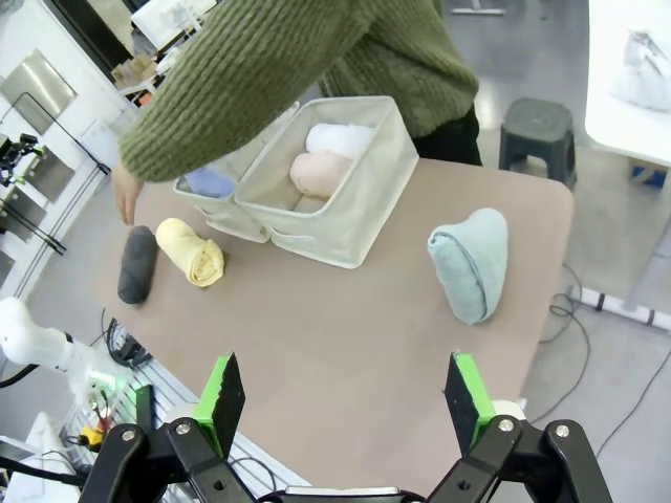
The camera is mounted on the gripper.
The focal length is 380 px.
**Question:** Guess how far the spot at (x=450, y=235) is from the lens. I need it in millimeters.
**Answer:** 373 millimetres

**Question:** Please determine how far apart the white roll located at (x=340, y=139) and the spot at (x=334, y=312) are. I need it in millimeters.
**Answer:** 334 millimetres

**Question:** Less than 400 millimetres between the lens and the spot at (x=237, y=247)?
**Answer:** no

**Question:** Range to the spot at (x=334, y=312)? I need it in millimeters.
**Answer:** 618 millimetres

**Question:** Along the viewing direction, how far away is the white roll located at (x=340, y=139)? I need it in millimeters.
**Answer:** 714 millimetres

